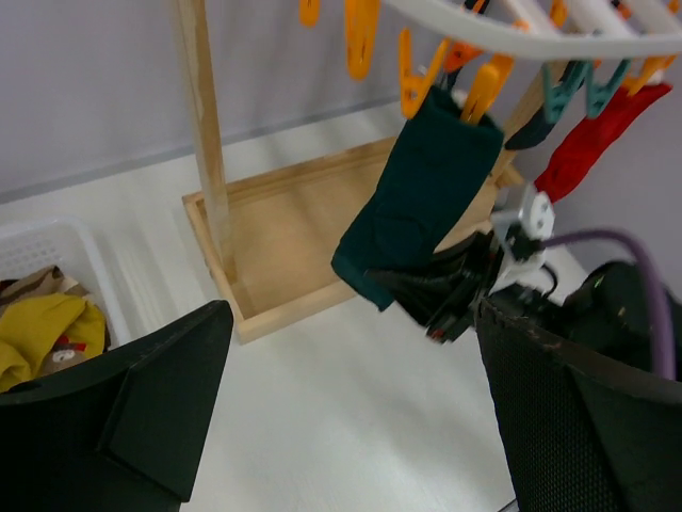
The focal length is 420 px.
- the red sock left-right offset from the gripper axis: 25cm to the right
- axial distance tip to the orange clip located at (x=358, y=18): 22cm
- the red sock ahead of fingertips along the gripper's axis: 29cm
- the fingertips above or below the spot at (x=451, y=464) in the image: above
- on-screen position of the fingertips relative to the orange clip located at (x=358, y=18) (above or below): below
